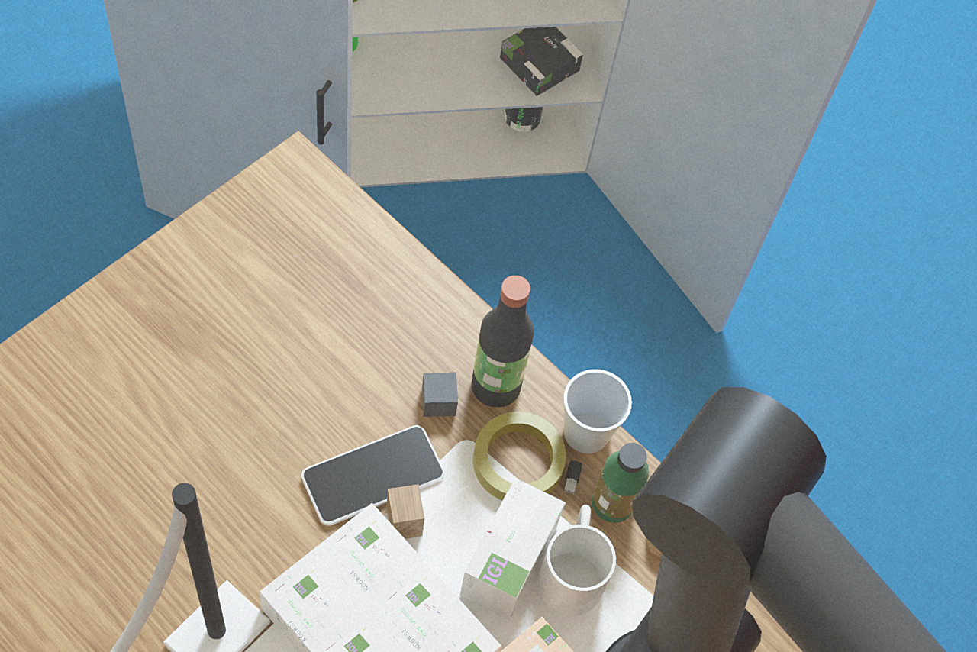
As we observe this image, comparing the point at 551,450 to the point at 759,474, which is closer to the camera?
the point at 759,474

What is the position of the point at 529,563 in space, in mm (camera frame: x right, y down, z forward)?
(44, 254, 1597)

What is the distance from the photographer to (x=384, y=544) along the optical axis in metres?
1.61

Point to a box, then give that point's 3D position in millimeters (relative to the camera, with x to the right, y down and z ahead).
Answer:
(511, 548), at (25, 239, 1603)

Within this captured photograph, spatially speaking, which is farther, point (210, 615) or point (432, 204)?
point (432, 204)

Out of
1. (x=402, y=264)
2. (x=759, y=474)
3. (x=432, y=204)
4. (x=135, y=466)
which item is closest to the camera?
(x=759, y=474)

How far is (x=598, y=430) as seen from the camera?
5.471ft

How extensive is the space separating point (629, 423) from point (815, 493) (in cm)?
34.0

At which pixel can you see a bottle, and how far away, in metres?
(620, 483), 1.624 metres

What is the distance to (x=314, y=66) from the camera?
2143 mm

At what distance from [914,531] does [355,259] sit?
1.21 metres

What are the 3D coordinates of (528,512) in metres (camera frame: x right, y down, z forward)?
(0.044, 0.203, 1.625)

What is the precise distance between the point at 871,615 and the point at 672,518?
161 mm

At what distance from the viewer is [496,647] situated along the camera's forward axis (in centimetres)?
156.5

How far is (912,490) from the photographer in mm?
2586

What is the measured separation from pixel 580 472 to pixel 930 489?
42.99 inches

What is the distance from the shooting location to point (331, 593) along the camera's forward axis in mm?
1577

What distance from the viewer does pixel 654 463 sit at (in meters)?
1.75

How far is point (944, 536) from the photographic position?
2.55 m
